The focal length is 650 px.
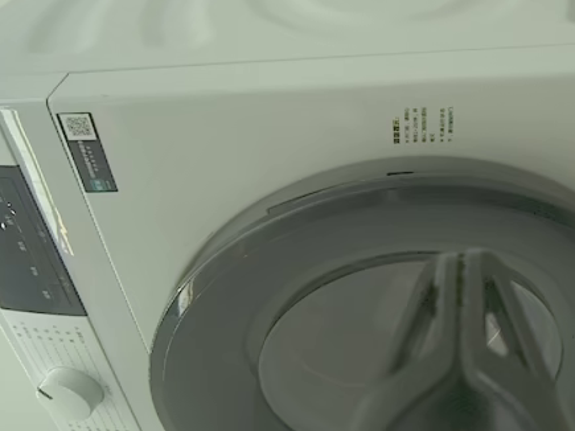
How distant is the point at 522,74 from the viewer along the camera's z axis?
18.00 inches

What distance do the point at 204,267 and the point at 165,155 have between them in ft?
0.296

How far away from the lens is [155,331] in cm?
62.2

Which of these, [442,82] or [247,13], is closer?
[442,82]

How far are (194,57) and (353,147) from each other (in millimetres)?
135

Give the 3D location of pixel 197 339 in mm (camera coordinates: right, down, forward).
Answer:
(-73, 104, 588)

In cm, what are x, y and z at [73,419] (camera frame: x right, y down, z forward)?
(-20.4, 20.2, 71.2)

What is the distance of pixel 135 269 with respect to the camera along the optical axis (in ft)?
1.914

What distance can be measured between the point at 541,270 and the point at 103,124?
1.137 feet

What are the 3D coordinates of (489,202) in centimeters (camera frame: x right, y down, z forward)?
(14.7, -1.1, 47.0)

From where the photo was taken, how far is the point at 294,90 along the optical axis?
481 mm

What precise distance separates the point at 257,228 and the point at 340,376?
10.29 inches

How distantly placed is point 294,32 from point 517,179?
0.223 m

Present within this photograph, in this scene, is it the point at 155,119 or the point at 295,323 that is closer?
the point at 155,119

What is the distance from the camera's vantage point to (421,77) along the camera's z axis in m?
0.468

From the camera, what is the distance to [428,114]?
0.479 meters

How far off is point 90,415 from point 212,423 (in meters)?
0.127

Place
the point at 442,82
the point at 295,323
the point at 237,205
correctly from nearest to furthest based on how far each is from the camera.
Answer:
the point at 442,82 → the point at 237,205 → the point at 295,323

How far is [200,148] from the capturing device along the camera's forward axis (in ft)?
1.689

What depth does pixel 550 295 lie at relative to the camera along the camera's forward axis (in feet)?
1.739

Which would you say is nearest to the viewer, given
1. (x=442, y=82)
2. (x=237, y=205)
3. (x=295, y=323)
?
(x=442, y=82)

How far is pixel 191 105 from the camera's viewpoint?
19.49 inches

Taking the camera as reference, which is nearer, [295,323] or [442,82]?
[442,82]
